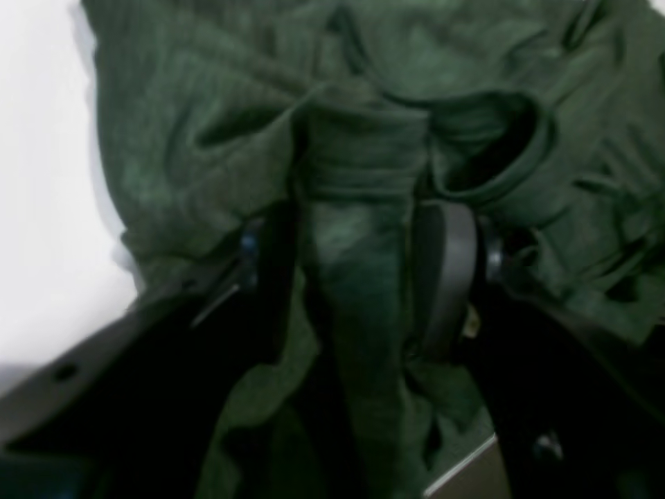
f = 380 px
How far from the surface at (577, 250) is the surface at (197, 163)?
21.3 centimeters
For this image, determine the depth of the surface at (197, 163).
9.9 centimeters
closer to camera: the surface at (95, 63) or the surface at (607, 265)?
the surface at (95, 63)
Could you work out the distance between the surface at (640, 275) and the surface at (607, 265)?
1.9 centimeters
